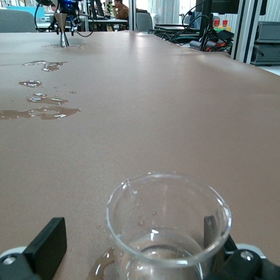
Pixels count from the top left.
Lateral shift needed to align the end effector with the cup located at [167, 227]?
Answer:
2 centimeters to the right
